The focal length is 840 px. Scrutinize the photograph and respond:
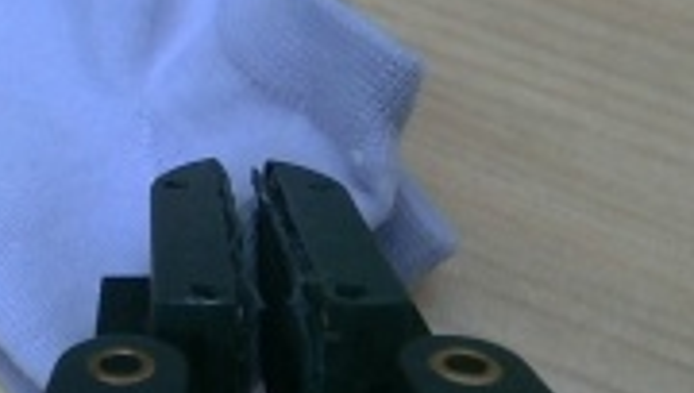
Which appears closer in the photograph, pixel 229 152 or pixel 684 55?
pixel 229 152

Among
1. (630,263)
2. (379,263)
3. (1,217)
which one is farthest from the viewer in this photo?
(630,263)

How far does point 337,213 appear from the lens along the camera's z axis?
0.090 meters

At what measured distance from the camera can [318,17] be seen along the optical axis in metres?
0.111

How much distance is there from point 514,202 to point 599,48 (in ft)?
0.116

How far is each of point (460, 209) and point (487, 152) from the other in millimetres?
12

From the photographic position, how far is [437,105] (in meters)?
0.151

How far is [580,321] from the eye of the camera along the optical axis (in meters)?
0.134

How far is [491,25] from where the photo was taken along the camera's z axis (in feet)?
0.523

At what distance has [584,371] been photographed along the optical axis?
130 mm

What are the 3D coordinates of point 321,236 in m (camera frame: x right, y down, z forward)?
(-0.003, 0.004, 0.085)

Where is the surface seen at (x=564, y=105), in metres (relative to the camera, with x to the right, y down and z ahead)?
(0.036, -0.015, 0.152)

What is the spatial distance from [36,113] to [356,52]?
0.049 m

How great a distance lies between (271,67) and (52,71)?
0.036 meters

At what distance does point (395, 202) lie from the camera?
104 millimetres

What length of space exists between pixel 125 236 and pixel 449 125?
0.211ft

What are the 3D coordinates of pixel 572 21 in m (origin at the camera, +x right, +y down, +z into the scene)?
(0.039, -0.032, 0.161)

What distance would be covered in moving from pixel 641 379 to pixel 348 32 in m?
0.066

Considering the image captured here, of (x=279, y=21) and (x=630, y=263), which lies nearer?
(x=279, y=21)

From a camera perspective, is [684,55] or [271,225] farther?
[684,55]

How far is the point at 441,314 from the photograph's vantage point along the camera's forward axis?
0.133 metres

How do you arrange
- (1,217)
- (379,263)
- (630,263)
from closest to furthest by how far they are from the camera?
1. (379,263)
2. (1,217)
3. (630,263)

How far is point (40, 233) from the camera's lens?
10.5 cm
